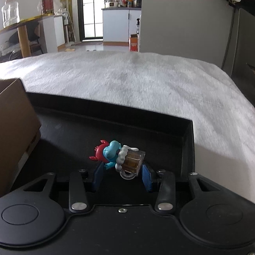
| the black tray at (187, 141) / pixel (19, 97) distance | 20.8 cm. |
| spatial distance the white fuzzy cover at (138, 82) to pixel (58, 44) | 296.7 cm. |
| the black tray at (187, 141) range from camera | 17.4 cm. |
